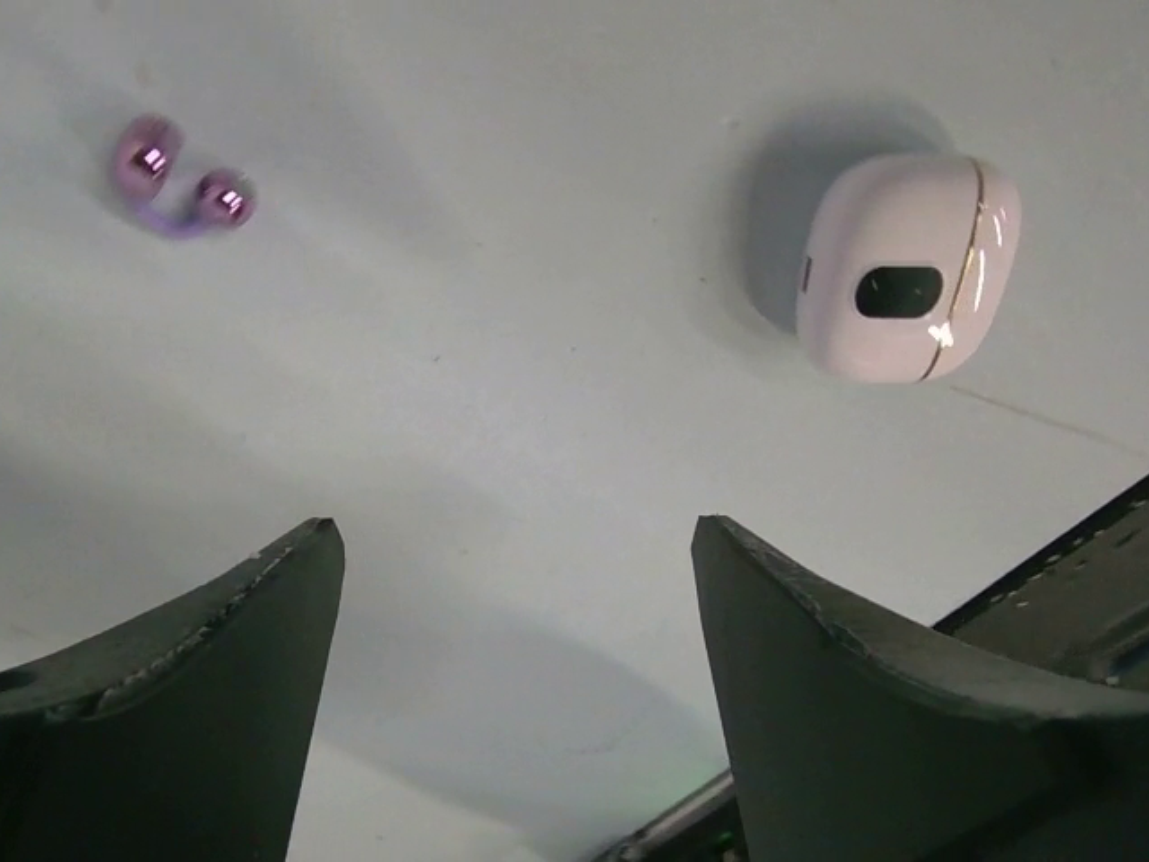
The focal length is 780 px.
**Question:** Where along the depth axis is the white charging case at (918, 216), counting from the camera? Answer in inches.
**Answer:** I'd say 6.4 inches.

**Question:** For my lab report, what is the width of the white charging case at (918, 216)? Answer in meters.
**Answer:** It measures about 0.044 meters.

